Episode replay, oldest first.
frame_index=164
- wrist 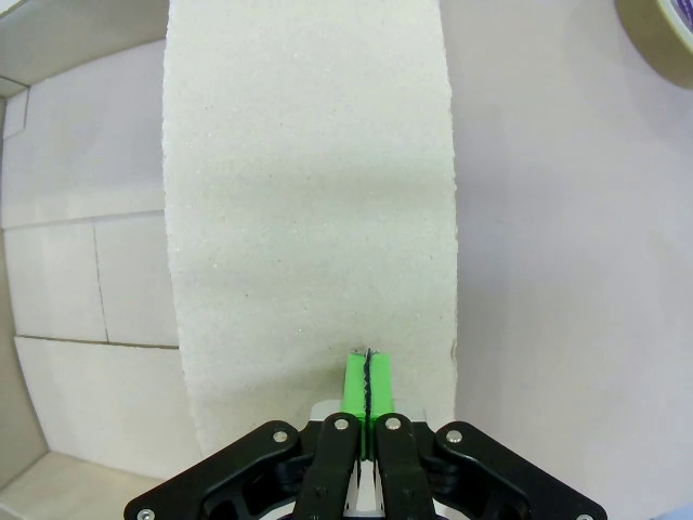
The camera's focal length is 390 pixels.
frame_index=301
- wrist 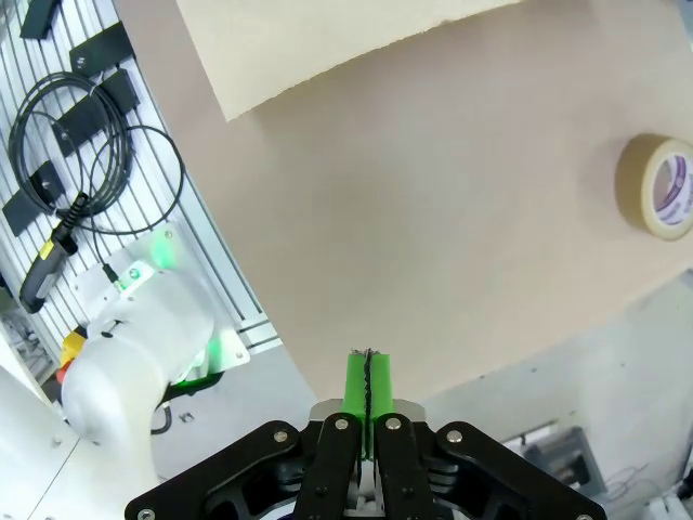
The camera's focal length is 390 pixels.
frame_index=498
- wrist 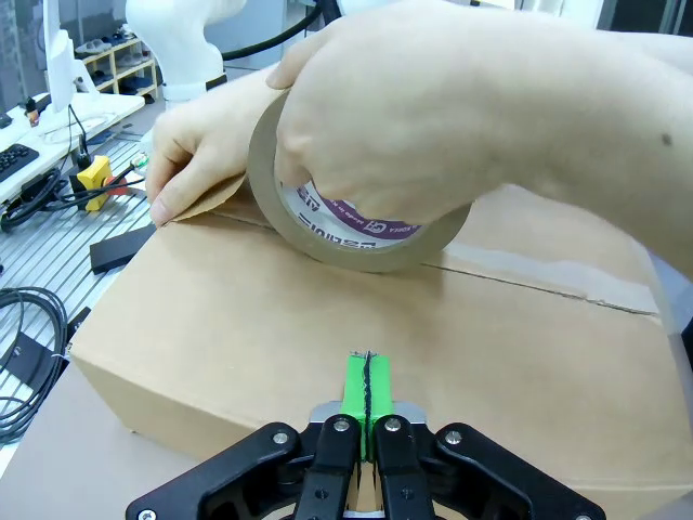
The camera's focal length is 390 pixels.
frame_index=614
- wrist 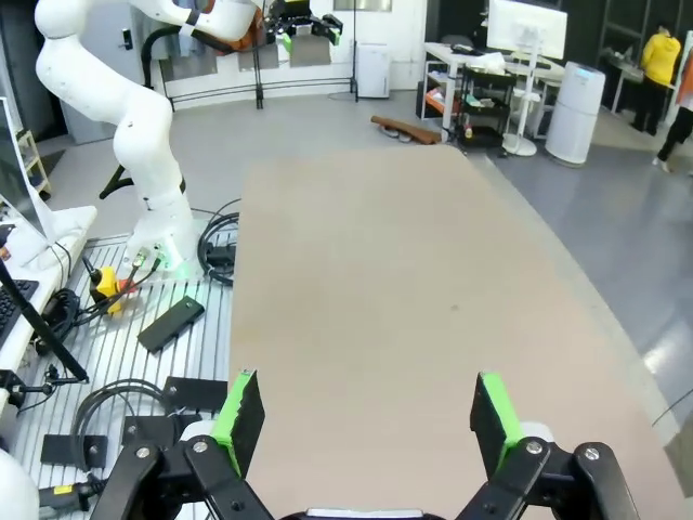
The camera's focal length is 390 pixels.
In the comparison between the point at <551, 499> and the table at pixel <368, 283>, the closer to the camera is the point at <551, 499>.
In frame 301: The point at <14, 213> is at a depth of 0.484 m.
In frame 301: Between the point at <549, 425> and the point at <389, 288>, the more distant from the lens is the point at <549, 425>.
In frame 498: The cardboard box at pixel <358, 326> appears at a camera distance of 0.190 m.
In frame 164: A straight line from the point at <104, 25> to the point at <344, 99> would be 0.191 m long.
